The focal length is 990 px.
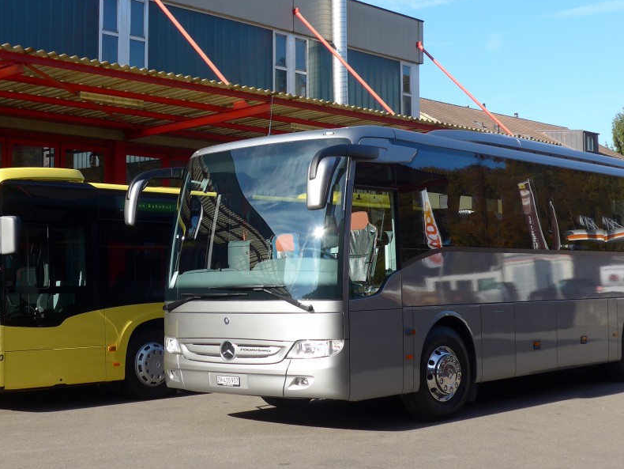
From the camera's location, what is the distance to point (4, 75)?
40.5ft

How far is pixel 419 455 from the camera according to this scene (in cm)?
828

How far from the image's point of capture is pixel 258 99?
46.9 ft

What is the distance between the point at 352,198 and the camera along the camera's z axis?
935cm

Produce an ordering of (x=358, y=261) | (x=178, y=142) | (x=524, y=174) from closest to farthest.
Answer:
1. (x=358, y=261)
2. (x=524, y=174)
3. (x=178, y=142)

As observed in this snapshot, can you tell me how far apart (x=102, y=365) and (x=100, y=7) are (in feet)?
28.0

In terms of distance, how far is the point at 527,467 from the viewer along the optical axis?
307 inches

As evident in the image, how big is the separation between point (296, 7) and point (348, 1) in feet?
5.89

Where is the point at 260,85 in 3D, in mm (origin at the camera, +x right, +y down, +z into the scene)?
(-1133, -3256, 21496)

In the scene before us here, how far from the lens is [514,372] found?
38.0 ft

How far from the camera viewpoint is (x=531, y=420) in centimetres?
1036

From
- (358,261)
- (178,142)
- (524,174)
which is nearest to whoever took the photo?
(358,261)

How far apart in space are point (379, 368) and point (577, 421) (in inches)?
89.7

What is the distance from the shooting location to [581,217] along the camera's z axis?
1323 centimetres

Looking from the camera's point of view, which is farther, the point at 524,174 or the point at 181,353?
the point at 524,174

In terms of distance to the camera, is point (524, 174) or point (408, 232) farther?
point (524, 174)

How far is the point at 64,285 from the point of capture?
1172cm

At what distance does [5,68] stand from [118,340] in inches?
147

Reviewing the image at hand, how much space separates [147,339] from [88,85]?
3.71 metres

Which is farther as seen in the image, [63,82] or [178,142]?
[178,142]

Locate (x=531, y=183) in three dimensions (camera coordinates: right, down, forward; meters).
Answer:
(2.72, -0.63, 12.30)

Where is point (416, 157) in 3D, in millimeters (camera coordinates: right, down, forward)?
(1092, -802, 10339)

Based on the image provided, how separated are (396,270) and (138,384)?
4415mm
